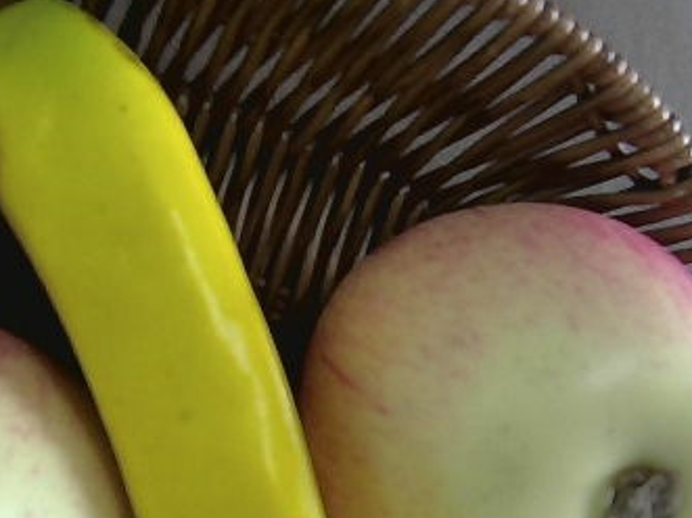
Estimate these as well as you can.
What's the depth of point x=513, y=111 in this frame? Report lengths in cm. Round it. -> The camera is 19 centimetres from point x=513, y=111.
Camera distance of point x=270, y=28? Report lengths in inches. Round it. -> 7 inches, roughly.
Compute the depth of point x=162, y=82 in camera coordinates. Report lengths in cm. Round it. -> Somewhere near 18 centimetres.
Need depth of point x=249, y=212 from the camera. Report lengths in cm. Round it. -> About 20 centimetres.
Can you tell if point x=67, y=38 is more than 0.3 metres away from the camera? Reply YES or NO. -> NO
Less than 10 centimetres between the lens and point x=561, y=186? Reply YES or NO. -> NO
